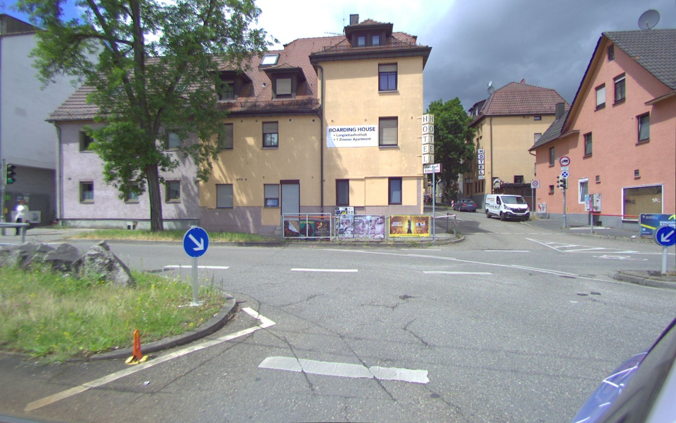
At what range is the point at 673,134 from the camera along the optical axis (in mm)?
16037

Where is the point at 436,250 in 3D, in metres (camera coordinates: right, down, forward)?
(3.51, 1.39, 11.89)

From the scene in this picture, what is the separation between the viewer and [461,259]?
9516 millimetres

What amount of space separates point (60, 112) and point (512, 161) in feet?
136

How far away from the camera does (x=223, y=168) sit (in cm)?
1782

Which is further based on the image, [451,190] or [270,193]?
[451,190]

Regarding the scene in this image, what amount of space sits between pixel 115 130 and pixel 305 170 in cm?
805

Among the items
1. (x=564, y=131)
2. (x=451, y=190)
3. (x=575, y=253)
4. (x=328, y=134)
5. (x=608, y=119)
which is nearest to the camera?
(x=575, y=253)

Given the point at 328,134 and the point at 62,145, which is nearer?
the point at 328,134

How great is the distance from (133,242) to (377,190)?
10.6m

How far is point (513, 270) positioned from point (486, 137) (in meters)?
37.1

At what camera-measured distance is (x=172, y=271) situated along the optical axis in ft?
24.4

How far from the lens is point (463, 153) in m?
40.6

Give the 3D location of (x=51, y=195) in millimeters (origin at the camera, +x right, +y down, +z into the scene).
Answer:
(-18617, -766, 23050)

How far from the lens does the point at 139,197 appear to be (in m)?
18.4

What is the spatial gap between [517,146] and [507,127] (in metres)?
2.43

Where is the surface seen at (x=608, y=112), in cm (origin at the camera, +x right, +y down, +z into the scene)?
(1604, -531, 2038)

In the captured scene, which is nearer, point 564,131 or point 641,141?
point 641,141

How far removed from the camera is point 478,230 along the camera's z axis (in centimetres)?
1953

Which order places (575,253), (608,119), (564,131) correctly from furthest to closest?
1. (564,131)
2. (608,119)
3. (575,253)

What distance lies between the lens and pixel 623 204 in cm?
1933

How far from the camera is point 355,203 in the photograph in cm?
1709

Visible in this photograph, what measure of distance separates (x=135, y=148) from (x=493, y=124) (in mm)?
37937
